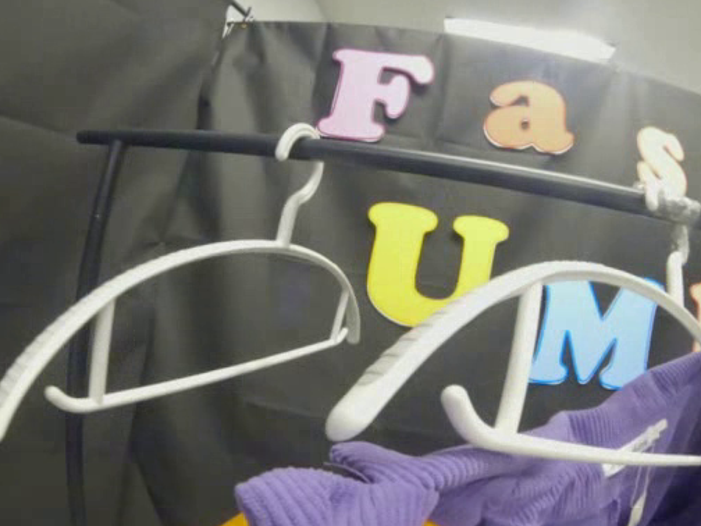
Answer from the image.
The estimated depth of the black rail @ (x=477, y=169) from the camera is 10.4 inches.
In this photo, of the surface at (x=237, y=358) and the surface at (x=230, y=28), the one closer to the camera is the surface at (x=237, y=358).
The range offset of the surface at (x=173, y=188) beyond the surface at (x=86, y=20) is 12.9 inches.
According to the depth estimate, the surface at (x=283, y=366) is 38.8 inches from the camera.
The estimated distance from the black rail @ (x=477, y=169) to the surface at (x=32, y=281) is 32.9 inches.
